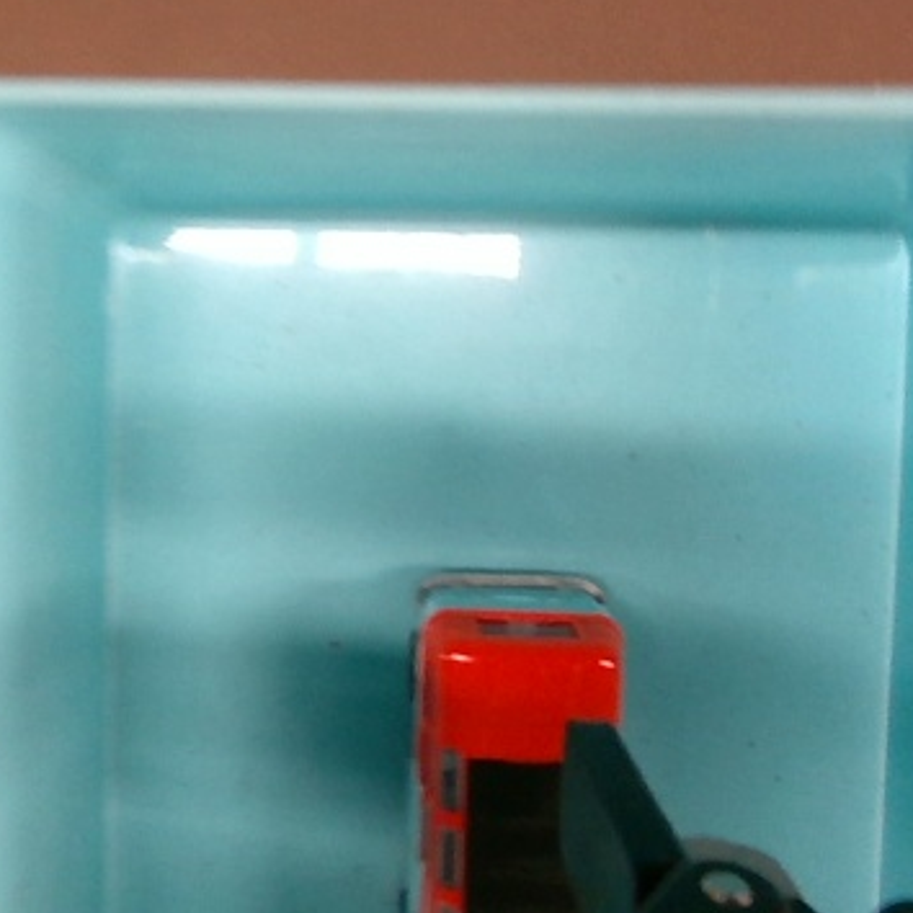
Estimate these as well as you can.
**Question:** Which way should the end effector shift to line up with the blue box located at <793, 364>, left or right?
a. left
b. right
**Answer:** b

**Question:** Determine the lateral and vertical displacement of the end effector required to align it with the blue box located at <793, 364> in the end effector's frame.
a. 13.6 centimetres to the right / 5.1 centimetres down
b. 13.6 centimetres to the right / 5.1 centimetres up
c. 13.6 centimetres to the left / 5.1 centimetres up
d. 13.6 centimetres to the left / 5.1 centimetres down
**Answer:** b

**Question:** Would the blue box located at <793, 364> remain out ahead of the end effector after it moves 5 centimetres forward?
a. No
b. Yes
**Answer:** b

